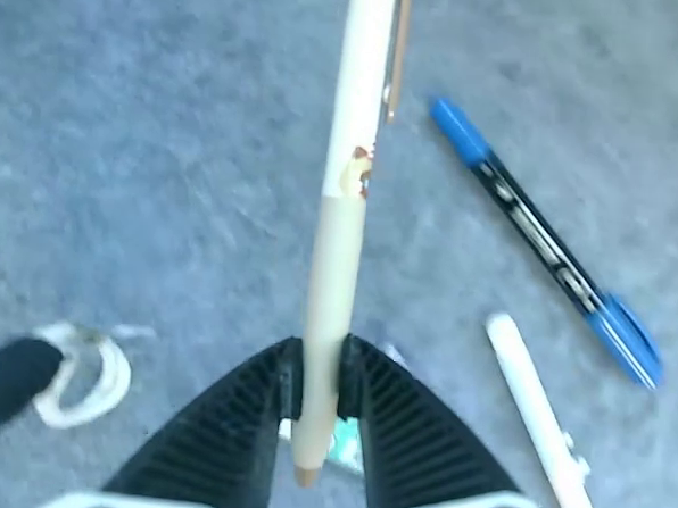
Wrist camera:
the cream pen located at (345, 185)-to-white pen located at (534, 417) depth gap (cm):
9.0
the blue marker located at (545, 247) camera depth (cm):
18.6
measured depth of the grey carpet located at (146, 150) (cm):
19.5
